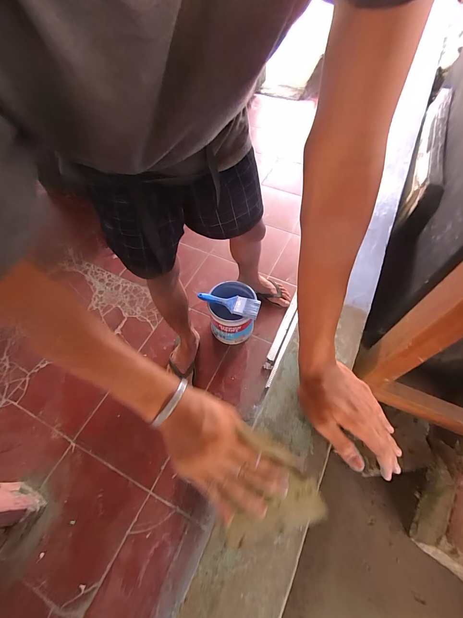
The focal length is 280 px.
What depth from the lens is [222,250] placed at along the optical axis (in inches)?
58.10

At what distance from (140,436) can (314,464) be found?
0.790 m

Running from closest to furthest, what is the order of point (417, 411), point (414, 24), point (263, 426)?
point (414, 24) → point (263, 426) → point (417, 411)

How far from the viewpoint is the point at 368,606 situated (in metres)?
0.518

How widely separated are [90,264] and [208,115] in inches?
52.54

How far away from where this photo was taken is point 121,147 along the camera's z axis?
0.257m

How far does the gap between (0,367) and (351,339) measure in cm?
133.5

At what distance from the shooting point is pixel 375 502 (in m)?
0.595

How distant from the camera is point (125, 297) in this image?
1.291 metres

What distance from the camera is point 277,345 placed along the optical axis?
1.113 m

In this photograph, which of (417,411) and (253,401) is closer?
(417,411)

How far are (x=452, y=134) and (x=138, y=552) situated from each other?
1388mm

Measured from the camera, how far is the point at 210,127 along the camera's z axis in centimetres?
28.3

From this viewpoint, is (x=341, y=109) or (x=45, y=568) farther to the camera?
(x=45, y=568)

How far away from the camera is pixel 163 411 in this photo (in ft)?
1.072

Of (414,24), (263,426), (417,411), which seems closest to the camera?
(414,24)

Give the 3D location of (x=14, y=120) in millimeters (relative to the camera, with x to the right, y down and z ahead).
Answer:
(-156, -135, 198)

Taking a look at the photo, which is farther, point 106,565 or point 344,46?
point 106,565

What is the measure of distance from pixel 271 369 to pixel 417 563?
2.057 feet

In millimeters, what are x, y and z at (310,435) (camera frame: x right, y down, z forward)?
(103, 164, 358)

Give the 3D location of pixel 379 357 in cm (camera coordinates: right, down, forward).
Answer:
(23.0, 7.6, 42.7)

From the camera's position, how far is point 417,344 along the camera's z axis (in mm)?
346

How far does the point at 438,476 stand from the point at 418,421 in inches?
4.32
